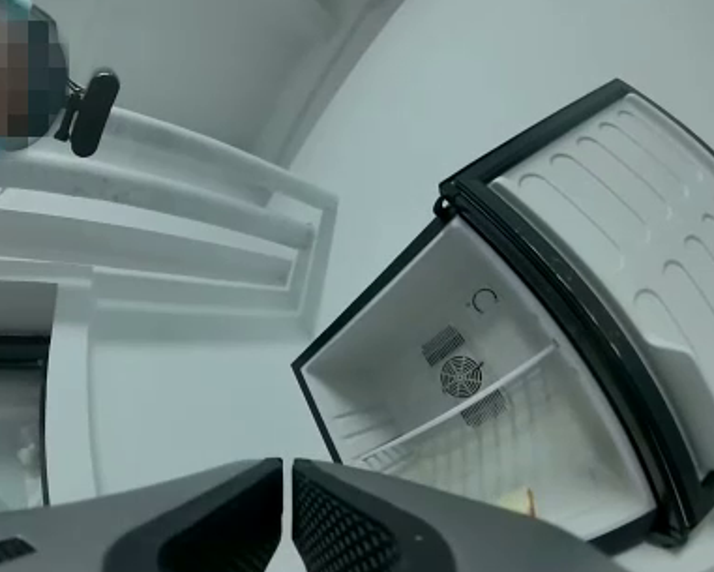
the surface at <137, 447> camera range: 51.1 cm
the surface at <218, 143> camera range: 85.4 cm
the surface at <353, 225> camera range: 120.7 cm
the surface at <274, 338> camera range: 114.5 cm
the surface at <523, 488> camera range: 41.5 cm
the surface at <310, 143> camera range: 152.2 cm
